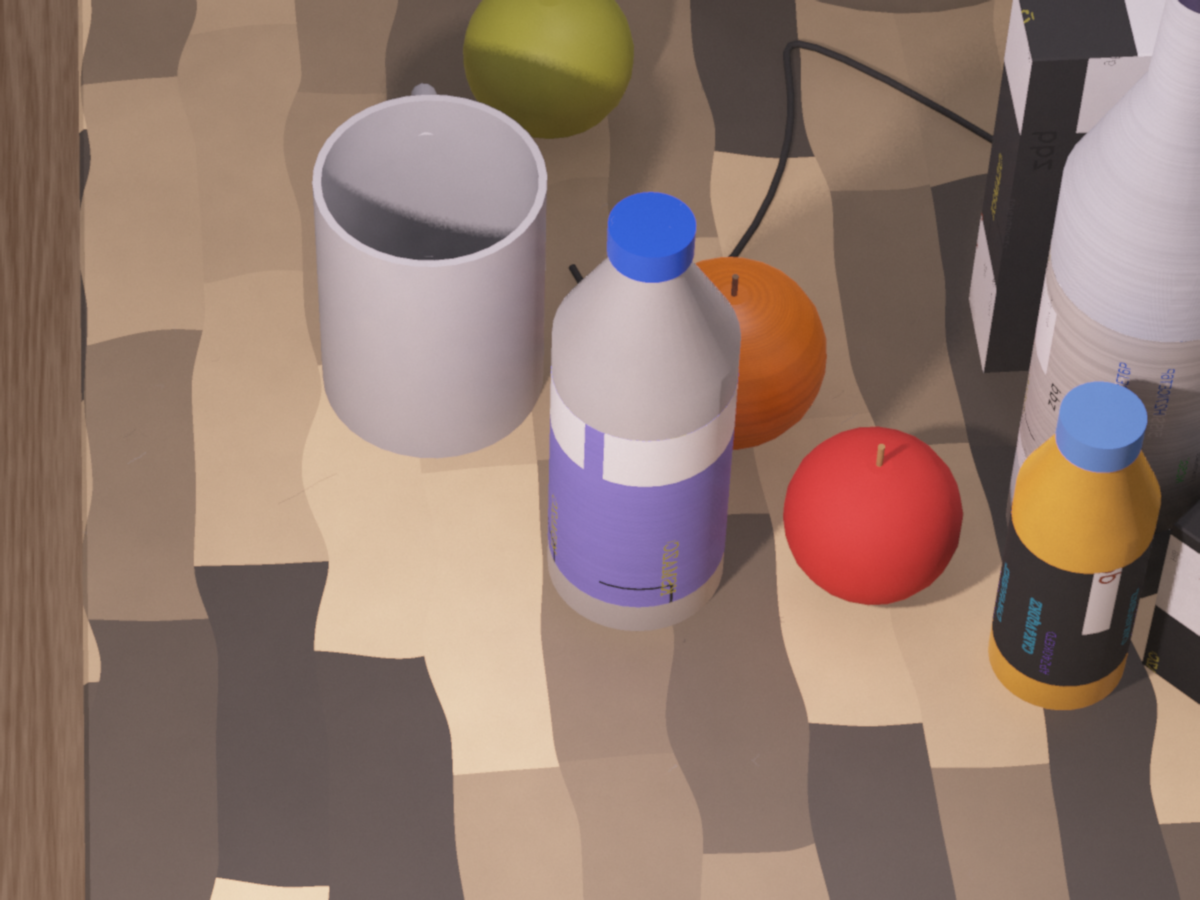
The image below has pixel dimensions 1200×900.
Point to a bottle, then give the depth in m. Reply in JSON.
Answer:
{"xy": [642, 425], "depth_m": 1.342}

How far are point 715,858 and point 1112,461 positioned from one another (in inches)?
7.95

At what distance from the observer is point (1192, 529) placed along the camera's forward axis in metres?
1.36

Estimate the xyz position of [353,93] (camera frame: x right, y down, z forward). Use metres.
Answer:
(-0.103, -0.148, 1.607)

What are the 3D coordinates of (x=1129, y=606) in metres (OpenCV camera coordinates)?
(0.189, 0.056, 1.382)

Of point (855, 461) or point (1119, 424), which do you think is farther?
point (855, 461)

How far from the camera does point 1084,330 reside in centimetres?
134.6

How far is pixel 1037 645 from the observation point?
1.39 m

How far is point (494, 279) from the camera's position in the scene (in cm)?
141.6

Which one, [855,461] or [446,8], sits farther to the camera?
[446,8]

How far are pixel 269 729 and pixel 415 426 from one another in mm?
138

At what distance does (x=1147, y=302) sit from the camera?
4.328 ft

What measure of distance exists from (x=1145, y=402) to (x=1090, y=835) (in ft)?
0.52

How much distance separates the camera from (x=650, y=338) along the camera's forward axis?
132.5 centimetres

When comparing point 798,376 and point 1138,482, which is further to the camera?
point 798,376

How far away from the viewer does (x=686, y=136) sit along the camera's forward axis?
159.6 cm

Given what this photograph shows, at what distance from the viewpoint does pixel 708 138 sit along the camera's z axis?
1.59 metres

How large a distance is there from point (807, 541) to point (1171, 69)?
0.24 meters
